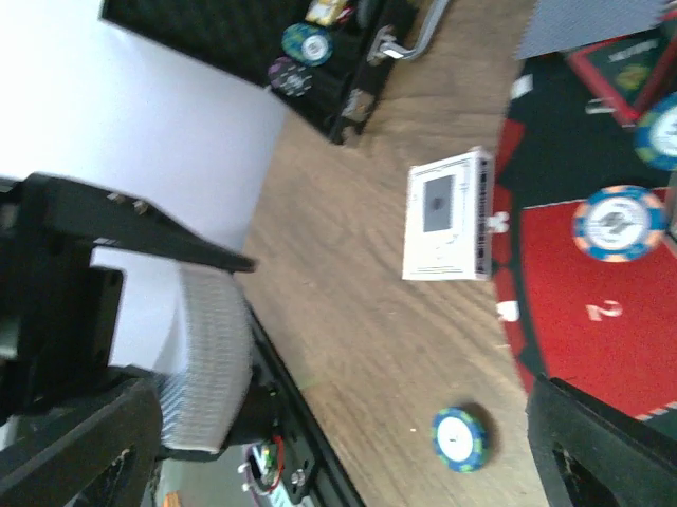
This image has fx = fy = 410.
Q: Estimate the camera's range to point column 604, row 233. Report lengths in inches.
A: ~8 inches.
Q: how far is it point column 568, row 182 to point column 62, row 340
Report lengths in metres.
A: ~0.28 metres.
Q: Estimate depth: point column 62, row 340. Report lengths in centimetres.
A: ~17 centimetres.
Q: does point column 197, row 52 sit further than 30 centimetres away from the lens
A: Yes.
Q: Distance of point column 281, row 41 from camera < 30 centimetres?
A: No.
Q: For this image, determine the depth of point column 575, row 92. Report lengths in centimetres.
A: ~25 centimetres.
